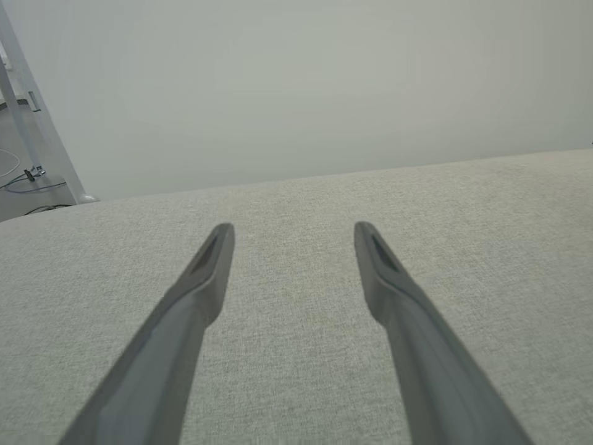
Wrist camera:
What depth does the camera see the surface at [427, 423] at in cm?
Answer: 5.7
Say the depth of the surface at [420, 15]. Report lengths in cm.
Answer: 48.5
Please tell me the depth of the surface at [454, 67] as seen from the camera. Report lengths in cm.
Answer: 54.4
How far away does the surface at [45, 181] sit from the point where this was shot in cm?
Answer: 124.7
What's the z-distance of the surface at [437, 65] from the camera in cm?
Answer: 53.9
